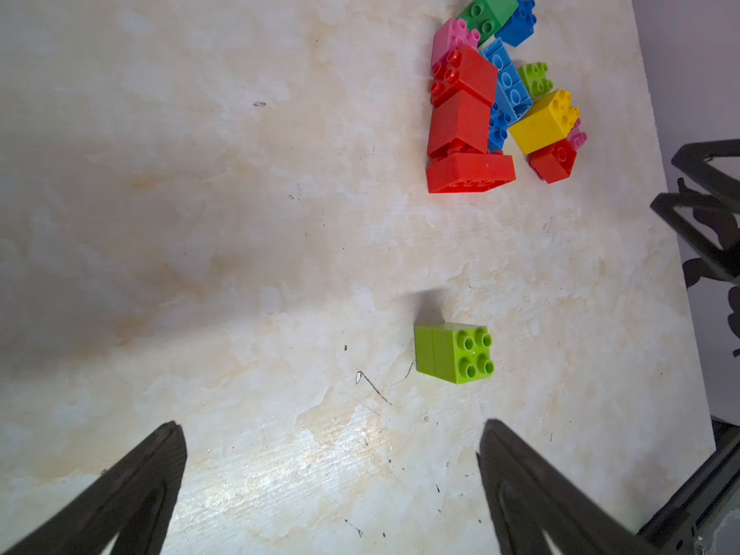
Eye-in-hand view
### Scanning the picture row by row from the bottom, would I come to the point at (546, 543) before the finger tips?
yes

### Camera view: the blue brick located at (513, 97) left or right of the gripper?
right

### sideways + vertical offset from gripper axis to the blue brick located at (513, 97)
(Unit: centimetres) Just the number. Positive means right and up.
16.8, 8.8

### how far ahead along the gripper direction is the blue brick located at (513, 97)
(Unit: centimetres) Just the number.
25.2

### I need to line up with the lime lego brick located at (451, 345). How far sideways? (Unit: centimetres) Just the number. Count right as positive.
7.9

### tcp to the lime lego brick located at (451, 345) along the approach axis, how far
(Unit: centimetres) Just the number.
9.3

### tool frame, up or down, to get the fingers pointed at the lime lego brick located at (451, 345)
down

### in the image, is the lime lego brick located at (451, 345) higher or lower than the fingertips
higher

